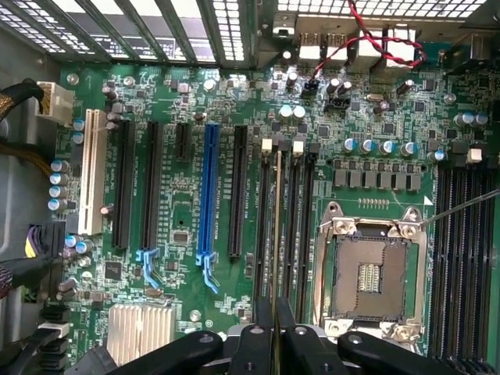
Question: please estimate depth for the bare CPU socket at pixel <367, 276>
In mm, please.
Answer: Measured from the camera, the bare CPU socket at pixel <367, 276> is 216 mm away.

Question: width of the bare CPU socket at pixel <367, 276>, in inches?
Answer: Width-wise, the bare CPU socket at pixel <367, 276> comes in at 1.9 in.

